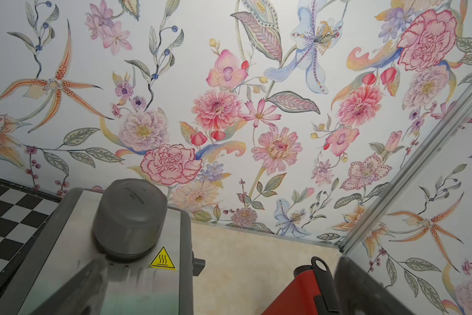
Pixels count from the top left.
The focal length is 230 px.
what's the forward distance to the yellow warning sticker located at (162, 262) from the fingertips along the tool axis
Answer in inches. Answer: 4.5 inches.
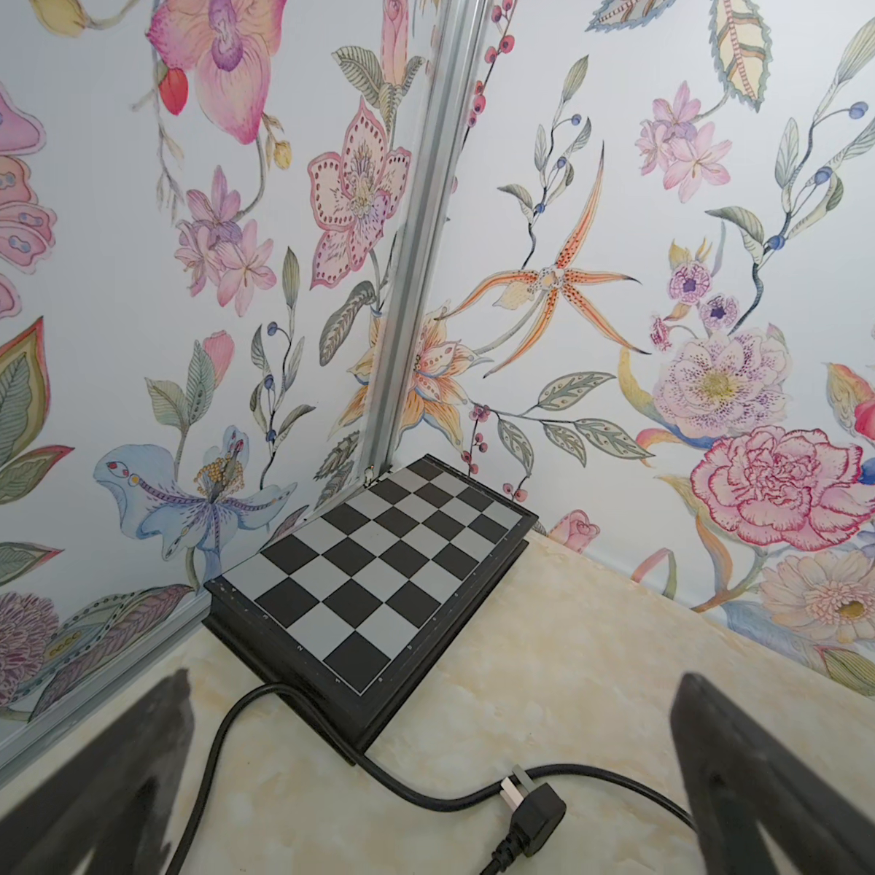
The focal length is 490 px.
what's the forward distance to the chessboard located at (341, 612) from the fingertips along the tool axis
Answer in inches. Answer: 8.4 inches.
